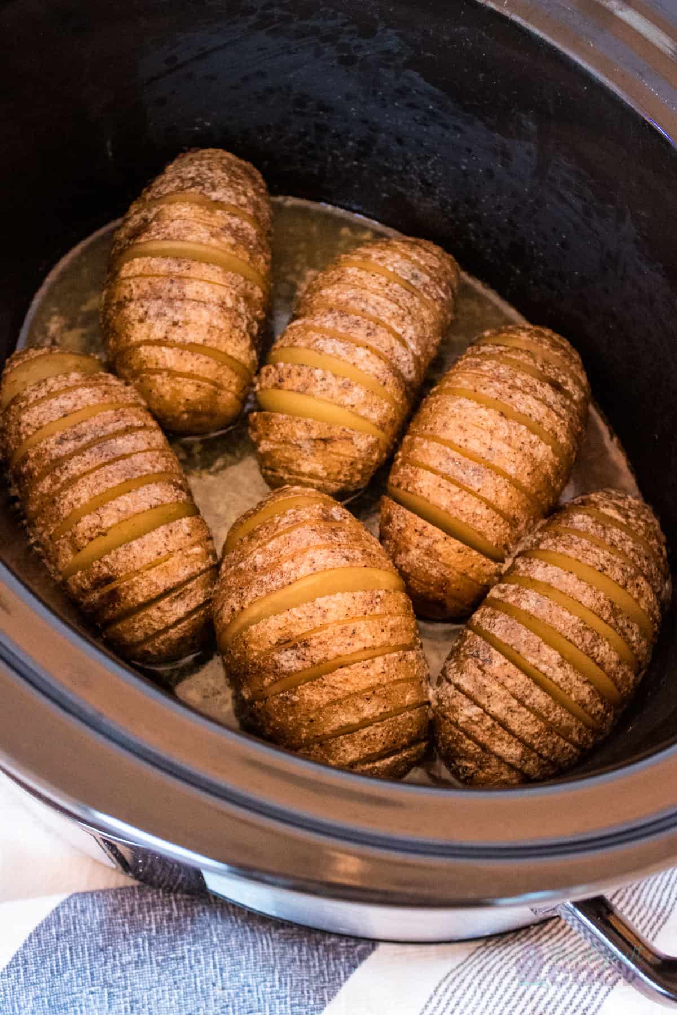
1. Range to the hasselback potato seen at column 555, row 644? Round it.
45 cm
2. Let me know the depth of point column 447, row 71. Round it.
52 cm
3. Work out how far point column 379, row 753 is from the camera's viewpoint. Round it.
44 cm
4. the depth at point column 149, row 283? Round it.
49 cm
